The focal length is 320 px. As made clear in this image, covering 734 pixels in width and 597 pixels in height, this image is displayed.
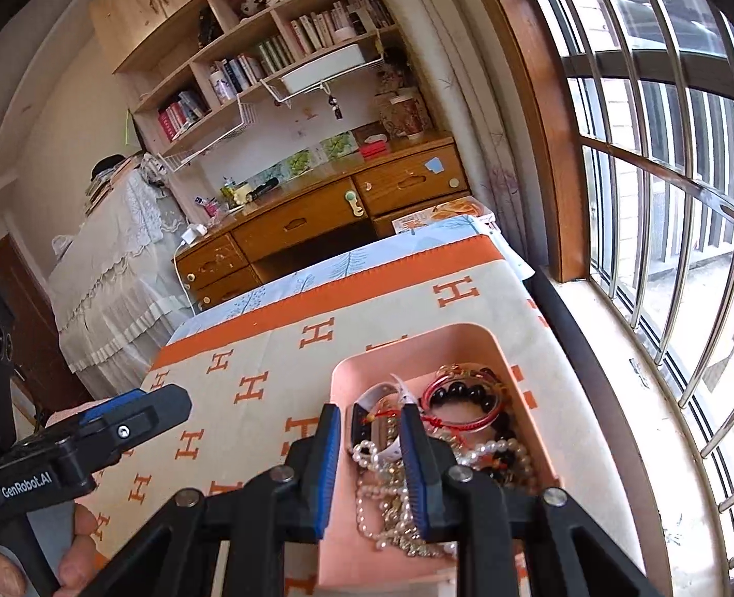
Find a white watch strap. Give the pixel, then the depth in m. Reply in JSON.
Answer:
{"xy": [375, 396], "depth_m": 0.248}

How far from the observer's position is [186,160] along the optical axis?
44.83 inches

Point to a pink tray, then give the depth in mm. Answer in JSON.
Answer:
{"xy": [476, 339], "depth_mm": 230}

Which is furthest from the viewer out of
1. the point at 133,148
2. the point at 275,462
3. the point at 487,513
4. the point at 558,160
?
the point at 133,148

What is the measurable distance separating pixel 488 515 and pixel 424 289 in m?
0.324

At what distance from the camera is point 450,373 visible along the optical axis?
23.1 cm

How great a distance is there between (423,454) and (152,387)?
22.75 inches

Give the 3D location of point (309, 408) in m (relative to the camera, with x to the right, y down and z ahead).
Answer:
(-0.056, 0.106, 0.290)

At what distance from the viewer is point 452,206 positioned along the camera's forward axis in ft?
2.683

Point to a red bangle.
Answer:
(463, 422)

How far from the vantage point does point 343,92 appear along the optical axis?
1.218m

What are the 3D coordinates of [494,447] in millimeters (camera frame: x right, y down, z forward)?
(78, 88, 166)

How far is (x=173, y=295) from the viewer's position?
4.065 feet

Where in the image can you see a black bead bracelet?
(463, 394)

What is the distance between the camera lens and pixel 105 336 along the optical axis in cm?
129.2

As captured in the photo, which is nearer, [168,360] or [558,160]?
[168,360]

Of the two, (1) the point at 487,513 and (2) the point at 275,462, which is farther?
(2) the point at 275,462

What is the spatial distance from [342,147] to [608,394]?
141.2 cm

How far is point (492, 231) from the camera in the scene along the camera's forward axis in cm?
69.5

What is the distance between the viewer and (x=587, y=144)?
518 mm

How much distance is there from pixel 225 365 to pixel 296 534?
1.335 ft

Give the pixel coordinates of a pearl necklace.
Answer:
(368, 507)
